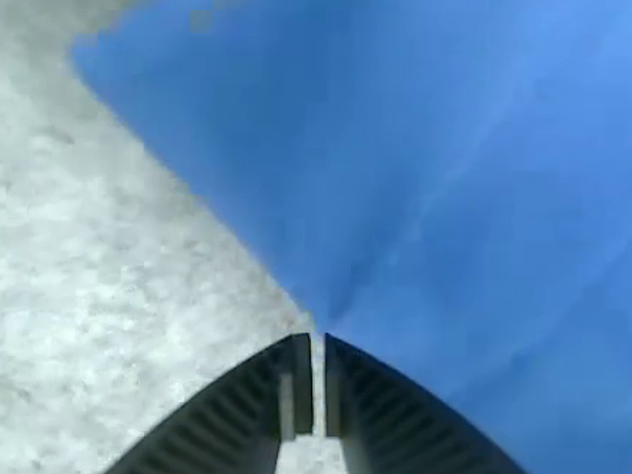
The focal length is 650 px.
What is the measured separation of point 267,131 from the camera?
0.13 metres

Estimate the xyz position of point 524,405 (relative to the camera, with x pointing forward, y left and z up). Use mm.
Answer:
(158, -51, -42)

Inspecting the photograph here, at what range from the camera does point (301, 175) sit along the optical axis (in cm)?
13.3

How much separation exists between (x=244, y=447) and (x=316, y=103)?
0.06m

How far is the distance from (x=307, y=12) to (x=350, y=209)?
0.04 m

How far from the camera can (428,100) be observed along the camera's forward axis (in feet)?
0.41

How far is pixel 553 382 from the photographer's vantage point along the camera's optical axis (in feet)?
0.51

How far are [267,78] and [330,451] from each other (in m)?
0.10

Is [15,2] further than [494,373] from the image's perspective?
No

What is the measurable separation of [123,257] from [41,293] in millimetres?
23

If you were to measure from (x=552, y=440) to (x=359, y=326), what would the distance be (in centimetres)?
6.0

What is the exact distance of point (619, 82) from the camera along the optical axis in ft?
0.41

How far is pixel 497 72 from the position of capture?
0.12m

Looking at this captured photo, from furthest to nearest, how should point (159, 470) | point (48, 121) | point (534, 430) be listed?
point (534, 430) → point (48, 121) → point (159, 470)

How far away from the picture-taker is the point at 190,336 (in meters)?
0.16

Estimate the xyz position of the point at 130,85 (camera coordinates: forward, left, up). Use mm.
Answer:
(128, 36, 29)

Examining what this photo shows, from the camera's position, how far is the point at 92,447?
0.583 feet

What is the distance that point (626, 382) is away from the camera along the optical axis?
15.4 cm

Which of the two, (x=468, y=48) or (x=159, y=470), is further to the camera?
(x=468, y=48)

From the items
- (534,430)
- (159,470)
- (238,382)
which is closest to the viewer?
(159,470)

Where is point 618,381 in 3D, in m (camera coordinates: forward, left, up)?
(0.154, -0.073, -0.035)

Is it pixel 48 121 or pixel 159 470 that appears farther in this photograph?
pixel 48 121

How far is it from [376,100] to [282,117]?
1.8cm
